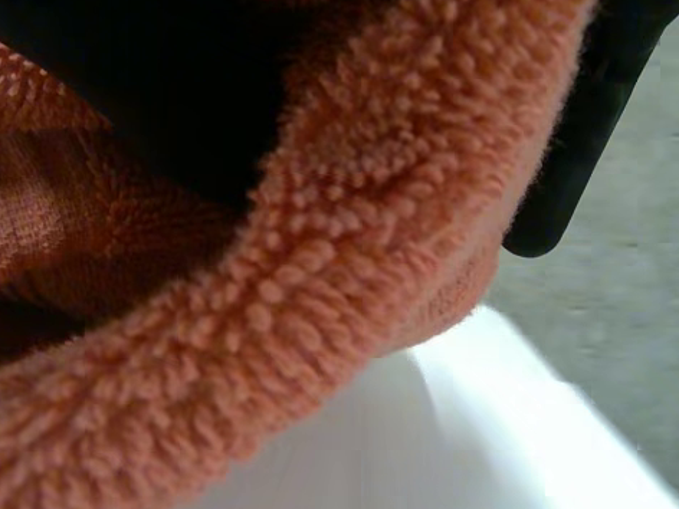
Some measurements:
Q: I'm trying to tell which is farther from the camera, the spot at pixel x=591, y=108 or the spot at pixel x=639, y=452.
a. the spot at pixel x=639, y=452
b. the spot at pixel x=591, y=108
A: a.
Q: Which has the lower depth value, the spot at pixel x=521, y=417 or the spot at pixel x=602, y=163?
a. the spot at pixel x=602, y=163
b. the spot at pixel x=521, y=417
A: b.
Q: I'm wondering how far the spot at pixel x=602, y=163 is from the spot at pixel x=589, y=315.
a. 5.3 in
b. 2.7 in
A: a.
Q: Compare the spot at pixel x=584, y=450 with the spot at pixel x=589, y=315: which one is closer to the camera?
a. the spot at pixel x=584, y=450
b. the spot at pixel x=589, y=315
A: a.
